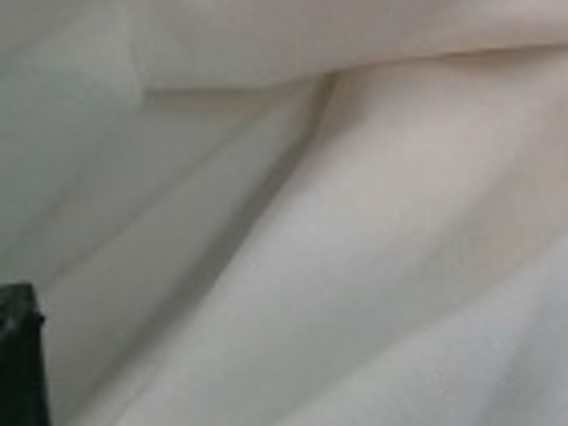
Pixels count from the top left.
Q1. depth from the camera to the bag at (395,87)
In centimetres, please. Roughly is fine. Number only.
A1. 21

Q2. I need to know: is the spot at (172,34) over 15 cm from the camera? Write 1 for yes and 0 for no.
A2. 1

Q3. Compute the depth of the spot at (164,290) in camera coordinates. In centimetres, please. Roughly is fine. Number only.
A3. 19

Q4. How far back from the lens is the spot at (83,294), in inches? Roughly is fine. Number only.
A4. 8

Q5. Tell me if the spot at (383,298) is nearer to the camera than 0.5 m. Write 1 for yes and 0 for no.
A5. 1

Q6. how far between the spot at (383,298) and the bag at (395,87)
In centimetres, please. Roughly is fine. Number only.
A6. 5

